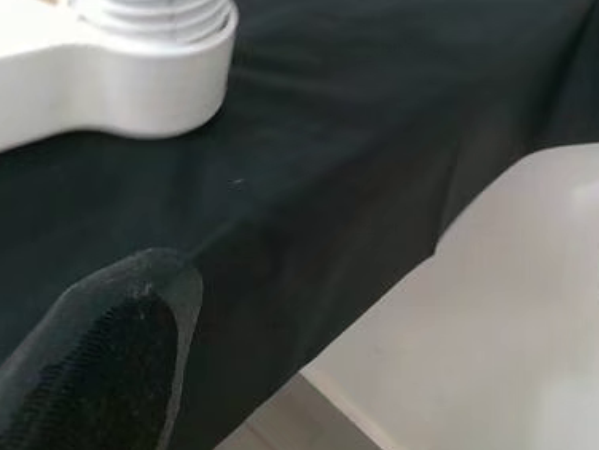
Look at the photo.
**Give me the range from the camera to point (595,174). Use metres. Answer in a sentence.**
Looking through the camera, point (595,174) is about 0.493 metres away.

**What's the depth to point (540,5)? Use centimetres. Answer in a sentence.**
Point (540,5) appears at a camera distance of 39.8 centimetres.

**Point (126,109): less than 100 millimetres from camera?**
no

